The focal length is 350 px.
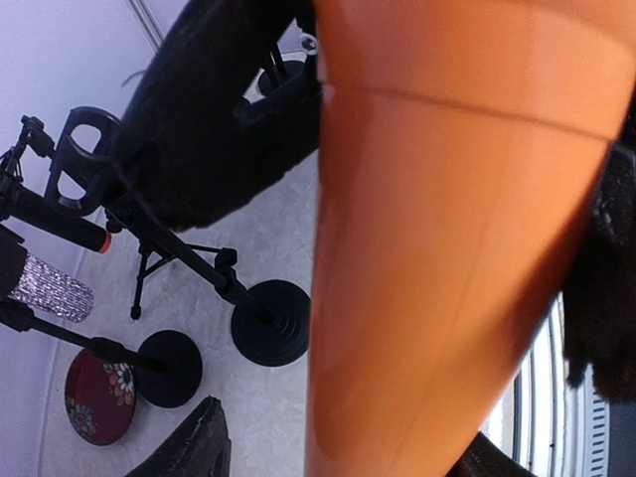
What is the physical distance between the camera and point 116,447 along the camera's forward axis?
1.273ft

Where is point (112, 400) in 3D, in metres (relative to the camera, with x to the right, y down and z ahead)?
(-0.303, 0.238, 0.417)

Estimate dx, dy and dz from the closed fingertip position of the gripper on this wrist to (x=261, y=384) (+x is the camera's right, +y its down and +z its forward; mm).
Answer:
(-72, 128, 311)

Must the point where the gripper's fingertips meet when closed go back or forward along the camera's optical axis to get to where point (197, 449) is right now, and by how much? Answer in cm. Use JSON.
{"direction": "back", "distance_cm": 2.6}

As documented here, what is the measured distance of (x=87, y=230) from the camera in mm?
368

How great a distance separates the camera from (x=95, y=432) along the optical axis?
39.2cm

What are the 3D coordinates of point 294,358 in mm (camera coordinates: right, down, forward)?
(-30, 145, 411)

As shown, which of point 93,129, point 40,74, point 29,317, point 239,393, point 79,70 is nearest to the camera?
point 29,317

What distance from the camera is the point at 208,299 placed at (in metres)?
0.47

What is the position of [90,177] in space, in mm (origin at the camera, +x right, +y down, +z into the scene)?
(-115, -31, 150)

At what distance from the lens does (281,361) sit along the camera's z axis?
0.41 metres

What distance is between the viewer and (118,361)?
1.096ft

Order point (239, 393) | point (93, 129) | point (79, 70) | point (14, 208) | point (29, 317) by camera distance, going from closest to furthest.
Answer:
point (29, 317) → point (14, 208) → point (239, 393) → point (79, 70) → point (93, 129)

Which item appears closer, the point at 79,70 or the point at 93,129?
the point at 79,70

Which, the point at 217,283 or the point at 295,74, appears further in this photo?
the point at 295,74

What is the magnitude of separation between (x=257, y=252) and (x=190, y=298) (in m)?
0.12

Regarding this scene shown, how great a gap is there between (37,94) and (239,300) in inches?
21.39

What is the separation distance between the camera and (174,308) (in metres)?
0.48

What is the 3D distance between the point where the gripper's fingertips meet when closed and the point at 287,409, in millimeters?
331

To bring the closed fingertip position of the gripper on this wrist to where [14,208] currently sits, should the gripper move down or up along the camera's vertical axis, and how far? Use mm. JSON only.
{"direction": "up", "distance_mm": 83}

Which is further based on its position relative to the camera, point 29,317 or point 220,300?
point 220,300

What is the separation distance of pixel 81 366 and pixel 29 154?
36.8cm

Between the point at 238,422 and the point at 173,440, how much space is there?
14.62 inches

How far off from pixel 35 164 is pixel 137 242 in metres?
0.25

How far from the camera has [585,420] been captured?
0.969ft

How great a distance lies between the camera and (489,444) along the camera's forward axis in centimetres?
6.2

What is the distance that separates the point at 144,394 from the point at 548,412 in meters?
0.52
